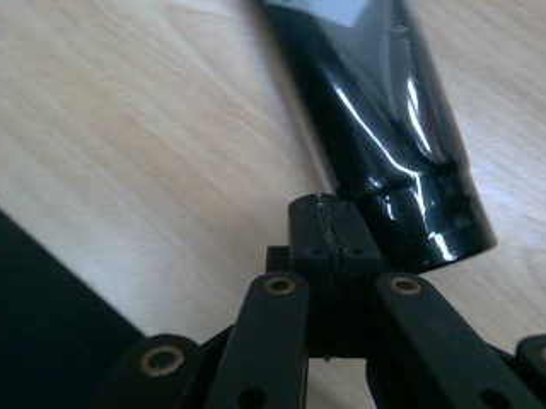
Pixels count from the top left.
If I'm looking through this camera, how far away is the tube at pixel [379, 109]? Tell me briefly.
Estimated at 11.0 cm.
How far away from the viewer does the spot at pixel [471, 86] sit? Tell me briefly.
About 12.7 cm from the camera.
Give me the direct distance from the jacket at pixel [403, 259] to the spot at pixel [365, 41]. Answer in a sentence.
I don't see any jacket in this image.
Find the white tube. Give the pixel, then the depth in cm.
The camera can't see the white tube from here.
